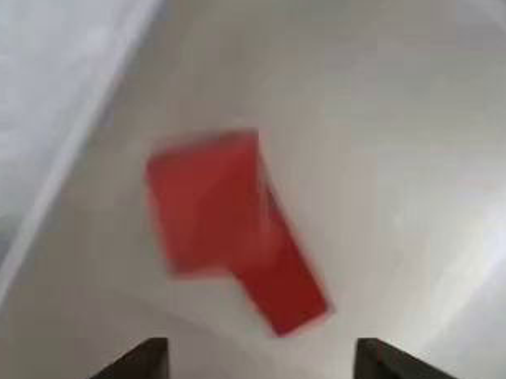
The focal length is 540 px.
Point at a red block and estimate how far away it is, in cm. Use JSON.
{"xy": [231, 229], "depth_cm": 18.0}
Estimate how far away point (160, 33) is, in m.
0.160
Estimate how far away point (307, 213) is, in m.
0.200
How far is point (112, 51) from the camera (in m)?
0.160
